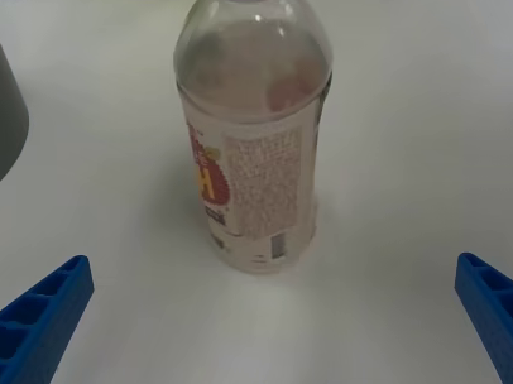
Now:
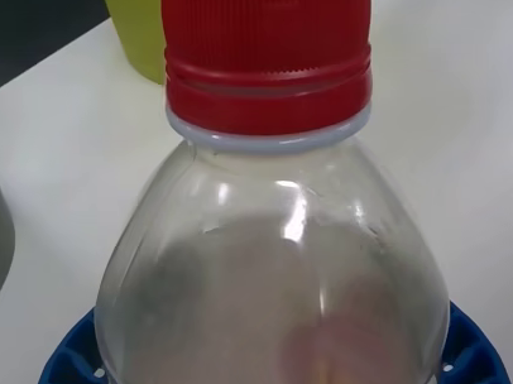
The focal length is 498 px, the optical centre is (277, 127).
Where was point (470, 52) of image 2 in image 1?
out of view
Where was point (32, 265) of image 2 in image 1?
[46, 124]
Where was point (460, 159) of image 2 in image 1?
[377, 12]
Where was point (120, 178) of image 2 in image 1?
[104, 58]
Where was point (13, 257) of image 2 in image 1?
[29, 119]
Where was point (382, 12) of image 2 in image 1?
out of view
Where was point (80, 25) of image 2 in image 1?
out of view
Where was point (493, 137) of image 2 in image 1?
out of view
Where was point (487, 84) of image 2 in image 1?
out of view
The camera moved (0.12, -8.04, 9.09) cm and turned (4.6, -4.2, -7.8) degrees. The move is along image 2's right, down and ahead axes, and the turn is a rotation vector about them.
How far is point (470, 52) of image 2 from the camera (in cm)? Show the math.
Same point in image 1: out of view, so can't triangulate
Depth ≈ 47.9 cm
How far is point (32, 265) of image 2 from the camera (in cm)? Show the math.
Same point in image 1: (46, 124)
Lens distortion: small
Corrected for the turn = (46, 124) rotated by (-4.6, 4.2, 7.8) degrees = (89, 135)
Shift in y = 135 − 265 = -130 px
Pixels from centre = 135 − 127 = 8 px
Depth = (focal length × move down − pixels from centre × move ahead) / shift = (498 × (-8.04) − 8 × 9.09) / (-130) = (-4003.92 − 72.72) / (-130) = -4076.64 / (-130) = 31.4 cm
